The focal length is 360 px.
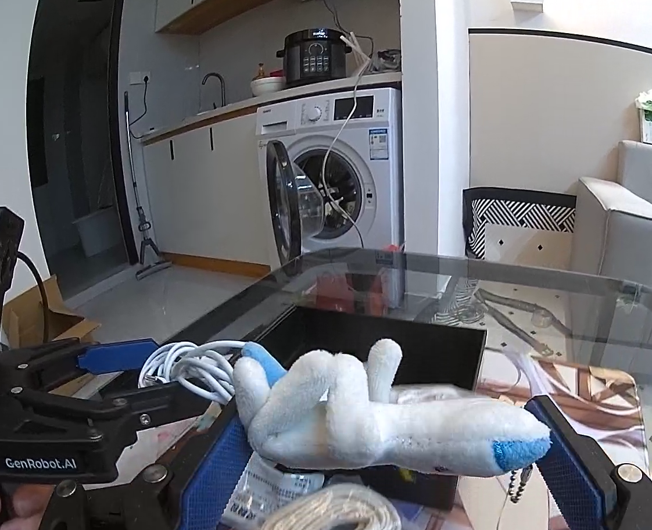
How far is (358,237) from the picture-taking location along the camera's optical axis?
1.309 meters

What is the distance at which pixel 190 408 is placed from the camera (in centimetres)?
14.9

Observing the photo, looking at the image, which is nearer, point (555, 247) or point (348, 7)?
point (555, 247)

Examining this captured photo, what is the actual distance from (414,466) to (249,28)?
2524 mm

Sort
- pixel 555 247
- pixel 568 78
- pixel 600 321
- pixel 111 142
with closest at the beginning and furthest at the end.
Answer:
pixel 600 321, pixel 568 78, pixel 555 247, pixel 111 142

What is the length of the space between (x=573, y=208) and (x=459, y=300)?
4.015 feet

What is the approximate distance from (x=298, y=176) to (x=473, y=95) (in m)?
0.932

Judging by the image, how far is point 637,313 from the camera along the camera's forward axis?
1.239 feet

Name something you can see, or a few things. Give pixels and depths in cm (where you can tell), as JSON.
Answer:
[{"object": "white plush toy", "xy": [375, 419], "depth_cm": 8.3}, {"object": "box", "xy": [371, 336]}, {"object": "small bead chain", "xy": [518, 484]}]

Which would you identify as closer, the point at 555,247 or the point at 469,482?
the point at 469,482

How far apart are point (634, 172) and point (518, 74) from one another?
66.2cm

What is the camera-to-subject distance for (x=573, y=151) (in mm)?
1224

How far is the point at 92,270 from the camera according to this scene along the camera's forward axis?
227.2cm

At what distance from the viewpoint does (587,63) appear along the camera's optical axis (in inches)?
41.17

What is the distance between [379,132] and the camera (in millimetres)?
1135

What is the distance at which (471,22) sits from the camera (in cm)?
131.1

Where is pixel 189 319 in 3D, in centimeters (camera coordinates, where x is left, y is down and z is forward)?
(62.8, 22.8, 153.0)

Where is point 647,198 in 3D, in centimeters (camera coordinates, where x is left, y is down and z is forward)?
(-125.2, -32.1, 97.9)
